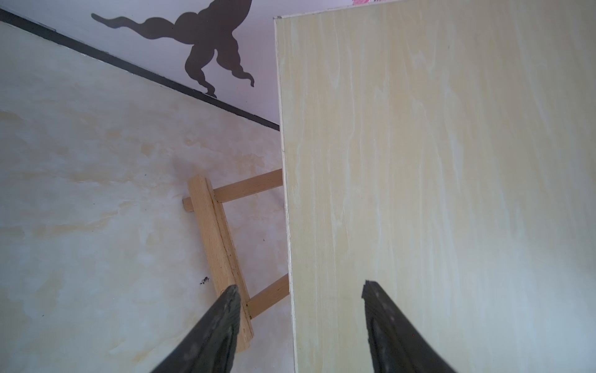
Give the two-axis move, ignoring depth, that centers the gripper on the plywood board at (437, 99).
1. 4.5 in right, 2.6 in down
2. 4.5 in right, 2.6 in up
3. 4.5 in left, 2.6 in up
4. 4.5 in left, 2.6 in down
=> 2
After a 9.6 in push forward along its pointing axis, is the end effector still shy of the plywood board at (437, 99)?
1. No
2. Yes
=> 1
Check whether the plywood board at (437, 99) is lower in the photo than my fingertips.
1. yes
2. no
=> 2
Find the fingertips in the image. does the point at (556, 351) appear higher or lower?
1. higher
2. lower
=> 2
